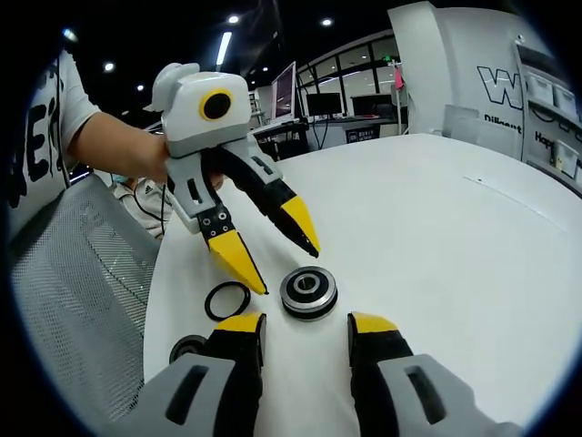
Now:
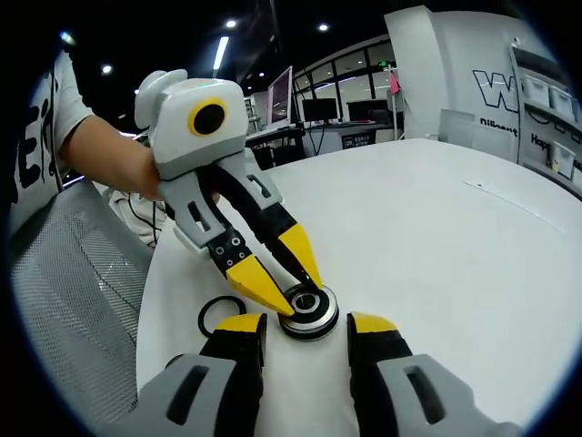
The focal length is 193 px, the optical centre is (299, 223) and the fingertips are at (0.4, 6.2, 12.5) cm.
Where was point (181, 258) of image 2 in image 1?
[187, 246]
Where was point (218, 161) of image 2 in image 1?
[224, 144]
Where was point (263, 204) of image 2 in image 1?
[266, 179]
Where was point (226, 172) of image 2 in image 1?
[232, 153]
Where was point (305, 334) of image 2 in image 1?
[305, 313]
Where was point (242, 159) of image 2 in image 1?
[246, 144]
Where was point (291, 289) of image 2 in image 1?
[294, 271]
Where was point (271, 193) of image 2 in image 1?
[273, 171]
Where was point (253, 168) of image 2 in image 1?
[256, 151]
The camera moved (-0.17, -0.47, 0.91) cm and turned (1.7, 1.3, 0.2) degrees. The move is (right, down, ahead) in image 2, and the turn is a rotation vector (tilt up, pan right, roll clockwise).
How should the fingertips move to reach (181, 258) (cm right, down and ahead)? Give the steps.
Match in image 1: (187, 246)
Lens distortion: too large to triangulate
Estimated depth ~ 22.7 cm
Right of the camera ~ -16.4 cm
Down from the camera ~ 4.7 cm
Offset = (right, down, depth) - fingertips = (-16.4, 4.7, 22.7) - (0.4, 6.2, 12.5) = (-16.8, -1.5, 10.2) cm
Between the fingers? no
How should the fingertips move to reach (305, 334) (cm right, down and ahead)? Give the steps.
Match in image 1: (305, 313)
Lens distortion: too large to triangulate
Estimated depth ~ 10.9 cm
Right of the camera ~ 0.4 cm
Down from the camera ~ 7.0 cm
Offset = (right, down, depth) - fingertips = (0.4, 7.0, 10.9) - (0.4, 6.2, 12.5) = (0.0, 0.8, -1.6) cm
Between the fingers? yes
